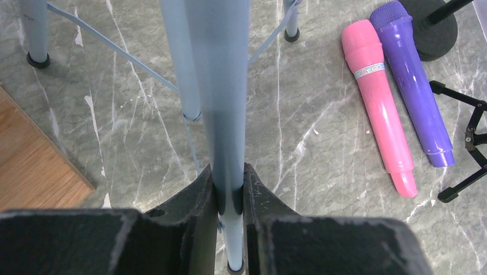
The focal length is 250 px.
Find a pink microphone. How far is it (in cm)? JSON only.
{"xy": [362, 46], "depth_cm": 31.2}
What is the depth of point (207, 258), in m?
0.09
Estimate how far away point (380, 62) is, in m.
0.31
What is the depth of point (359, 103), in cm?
34.3
